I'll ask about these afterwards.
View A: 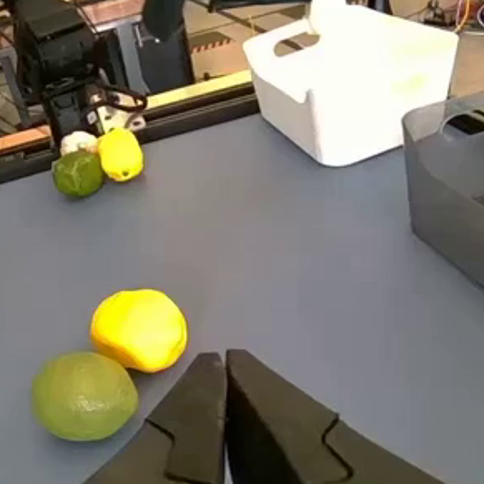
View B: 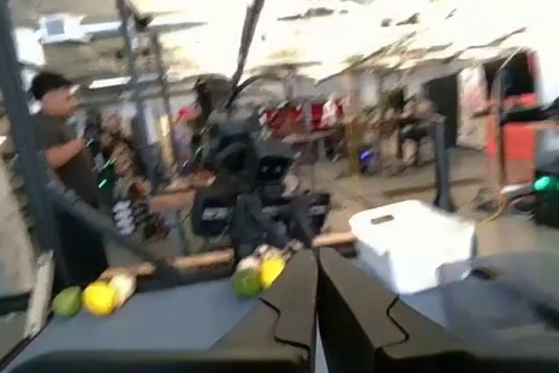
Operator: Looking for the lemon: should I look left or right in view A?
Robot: Left
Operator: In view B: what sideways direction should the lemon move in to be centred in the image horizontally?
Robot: Right
